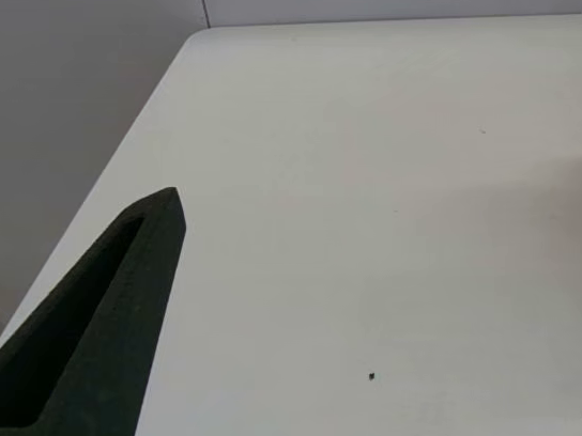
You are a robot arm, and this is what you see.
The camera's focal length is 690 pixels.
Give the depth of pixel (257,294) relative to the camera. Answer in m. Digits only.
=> 0.423
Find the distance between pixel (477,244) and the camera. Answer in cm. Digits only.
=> 43.1
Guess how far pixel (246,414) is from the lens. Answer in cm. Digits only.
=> 35.5
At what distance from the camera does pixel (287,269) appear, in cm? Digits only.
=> 43.7
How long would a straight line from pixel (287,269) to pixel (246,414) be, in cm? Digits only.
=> 10.8
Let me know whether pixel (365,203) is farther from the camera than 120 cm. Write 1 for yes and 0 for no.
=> 0
